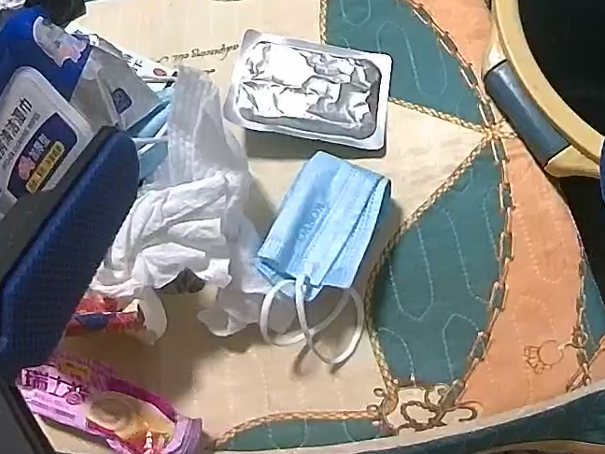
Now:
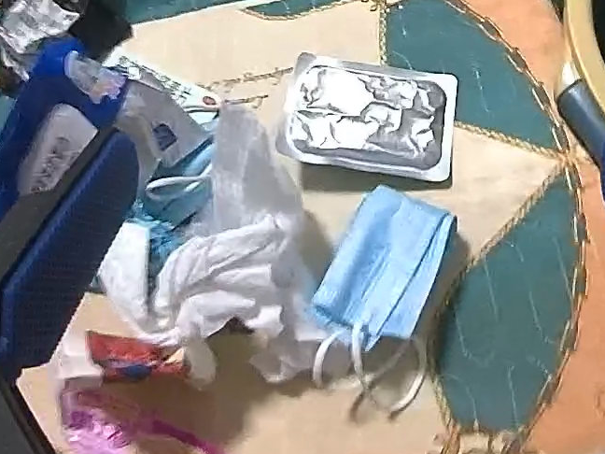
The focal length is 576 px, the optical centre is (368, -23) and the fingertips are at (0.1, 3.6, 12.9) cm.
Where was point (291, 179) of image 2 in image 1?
[238, 143]
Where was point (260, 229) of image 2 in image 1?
[212, 183]
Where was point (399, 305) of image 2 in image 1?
[338, 260]
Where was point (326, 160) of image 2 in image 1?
[269, 127]
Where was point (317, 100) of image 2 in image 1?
[262, 73]
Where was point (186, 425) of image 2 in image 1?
[138, 380]
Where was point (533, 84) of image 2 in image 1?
[462, 65]
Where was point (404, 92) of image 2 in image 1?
[343, 68]
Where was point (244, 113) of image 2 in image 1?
[198, 75]
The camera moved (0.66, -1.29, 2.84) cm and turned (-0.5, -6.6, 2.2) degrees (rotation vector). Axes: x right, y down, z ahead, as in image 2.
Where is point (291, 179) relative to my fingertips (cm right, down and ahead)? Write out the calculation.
Same point in image 1: (238, 143)
Lens distortion: small
Corrected for the turn = (238, 143) rotated by (0.5, 6.6, -2.2) degrees = (313, 138)
Parallax in y = 138 − 179 = -41 px
Pixels from centre = 138 − (-23) = 161 px
Depth = (focal length × move down − pixels from centre × move ahead) / parallax = (576 × (-1.29) − 161 × 2.84) / (-41) = (-743.04 − 457.24) / (-41) = -1200.28 / (-41) = 29.3 cm
Right of the camera ≈ -4.1 cm
Down from the camera ≈ 10.8 cm
Offset = (right, down, depth) − fingertips = (-4.1, 10.8, 29.3) − (0.1, 3.6, 12.9) = (-4.2, 7.2, 16.4) cm
Between the fingers? no
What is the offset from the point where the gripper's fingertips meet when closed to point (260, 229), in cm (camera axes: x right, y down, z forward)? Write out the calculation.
Same point in image 1: (212, 183)
Lens distortion: too large to triangulate
Depth by eye ≈ 23.0 cm
Right of the camera ≈ -4.7 cm
Down from the camera ≈ 10.9 cm
Offset = (right, down, depth) − fingertips = (-4.7, 10.9, 23.0) − (0.1, 3.6, 12.9) = (-4.8, 7.3, 10.1) cm
Between the fingers? no
